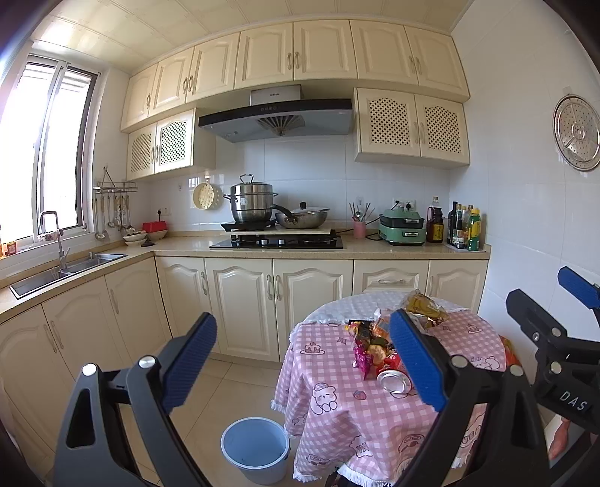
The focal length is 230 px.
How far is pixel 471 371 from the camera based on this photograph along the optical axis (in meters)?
0.06

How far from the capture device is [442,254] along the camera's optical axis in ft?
3.44

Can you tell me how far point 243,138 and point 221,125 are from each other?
1.198ft

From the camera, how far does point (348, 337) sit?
549mm

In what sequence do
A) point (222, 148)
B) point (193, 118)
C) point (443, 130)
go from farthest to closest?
point (222, 148) > point (193, 118) > point (443, 130)

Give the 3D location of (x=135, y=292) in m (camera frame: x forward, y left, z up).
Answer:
(1.099, 0.995, -0.249)

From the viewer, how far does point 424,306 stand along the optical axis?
0.52 metres

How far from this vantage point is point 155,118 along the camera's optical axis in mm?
1318

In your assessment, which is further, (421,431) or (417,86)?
(417,86)

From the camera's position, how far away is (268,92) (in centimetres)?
116.3

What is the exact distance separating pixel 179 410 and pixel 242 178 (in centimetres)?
141.3

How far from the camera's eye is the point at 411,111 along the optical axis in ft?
3.71

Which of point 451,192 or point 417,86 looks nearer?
point 417,86

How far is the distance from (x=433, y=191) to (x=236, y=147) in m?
1.55

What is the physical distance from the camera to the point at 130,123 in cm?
128.2

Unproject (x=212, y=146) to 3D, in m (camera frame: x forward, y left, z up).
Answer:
(1.620, 0.719, 0.834)

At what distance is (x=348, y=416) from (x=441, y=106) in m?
1.66
